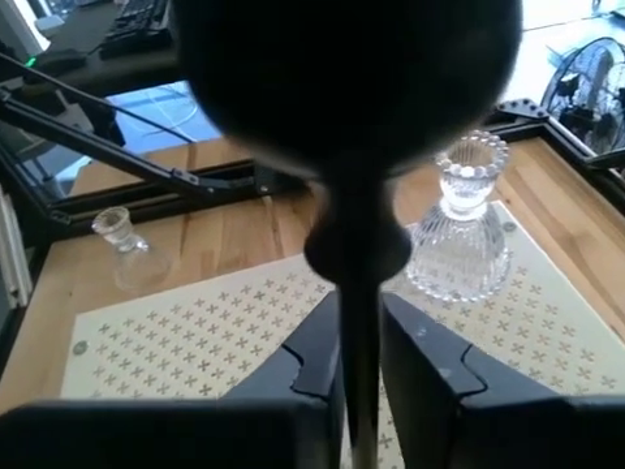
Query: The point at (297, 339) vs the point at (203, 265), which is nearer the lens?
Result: the point at (297, 339)
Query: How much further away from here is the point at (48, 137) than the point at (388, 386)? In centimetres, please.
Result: 41.8 centimetres
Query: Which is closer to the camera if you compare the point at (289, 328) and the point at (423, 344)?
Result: the point at (423, 344)
